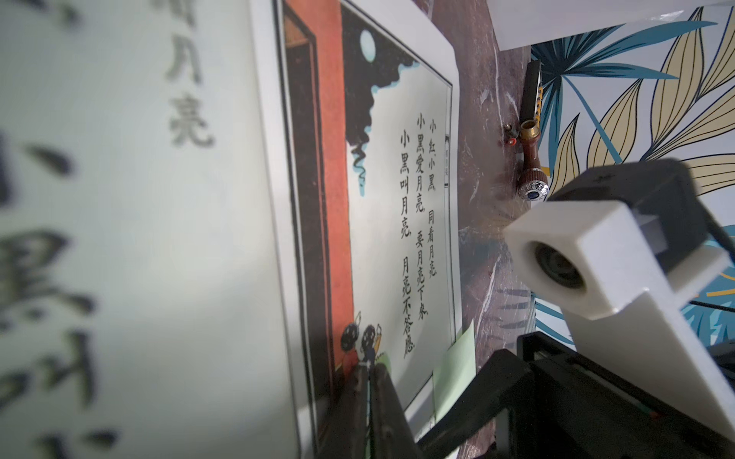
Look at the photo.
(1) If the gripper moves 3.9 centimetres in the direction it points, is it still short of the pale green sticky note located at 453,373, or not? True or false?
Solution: true
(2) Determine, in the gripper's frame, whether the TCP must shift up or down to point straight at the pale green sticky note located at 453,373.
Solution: Go down.
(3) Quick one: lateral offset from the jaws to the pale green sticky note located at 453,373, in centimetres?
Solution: 6.3 centimetres to the right, approximately.
